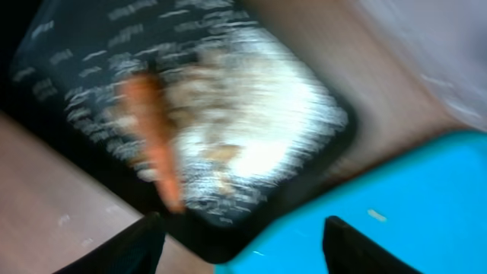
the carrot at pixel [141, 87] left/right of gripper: left
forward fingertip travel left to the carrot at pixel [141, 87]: 0.109 m
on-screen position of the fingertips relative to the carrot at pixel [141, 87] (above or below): below
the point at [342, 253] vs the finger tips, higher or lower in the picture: lower
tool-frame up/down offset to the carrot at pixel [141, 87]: up: 0.025 m
